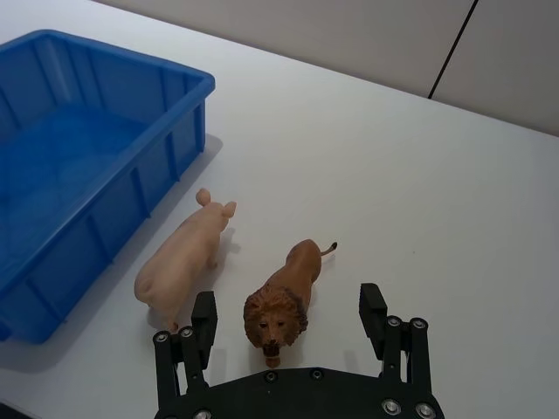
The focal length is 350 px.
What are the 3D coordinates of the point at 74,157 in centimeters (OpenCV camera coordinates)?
(-18.3, -4.7, 31.0)

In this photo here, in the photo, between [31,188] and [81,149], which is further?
[81,149]

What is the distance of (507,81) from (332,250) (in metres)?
0.354

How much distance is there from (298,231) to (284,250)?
0.024 m

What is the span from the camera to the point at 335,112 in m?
0.423

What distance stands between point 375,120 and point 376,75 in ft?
0.363

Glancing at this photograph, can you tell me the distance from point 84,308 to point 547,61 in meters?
0.542

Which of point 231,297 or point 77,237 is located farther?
point 231,297

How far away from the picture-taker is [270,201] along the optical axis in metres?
0.312

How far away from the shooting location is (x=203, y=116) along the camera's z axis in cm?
31.6

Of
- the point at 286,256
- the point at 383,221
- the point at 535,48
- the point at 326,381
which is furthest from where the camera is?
the point at 535,48

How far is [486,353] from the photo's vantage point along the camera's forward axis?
23.5 centimetres

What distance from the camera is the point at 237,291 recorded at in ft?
0.810

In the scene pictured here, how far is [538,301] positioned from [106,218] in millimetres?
328

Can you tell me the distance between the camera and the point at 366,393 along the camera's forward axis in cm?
10.3

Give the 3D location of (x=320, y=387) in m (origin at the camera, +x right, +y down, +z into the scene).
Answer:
(0.014, 0.055, 0.106)

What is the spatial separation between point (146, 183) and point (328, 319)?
0.550 feet

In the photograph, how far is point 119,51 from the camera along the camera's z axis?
311 millimetres

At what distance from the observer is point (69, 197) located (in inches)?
11.04

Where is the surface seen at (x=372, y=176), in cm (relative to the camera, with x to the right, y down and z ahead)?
(9.7, -3.4, 35.0)

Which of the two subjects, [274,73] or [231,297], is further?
[274,73]

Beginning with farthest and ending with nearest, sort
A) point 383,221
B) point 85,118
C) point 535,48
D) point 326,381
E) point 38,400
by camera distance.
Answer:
1. point 535,48
2. point 85,118
3. point 383,221
4. point 38,400
5. point 326,381

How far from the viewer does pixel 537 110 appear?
1.456 feet
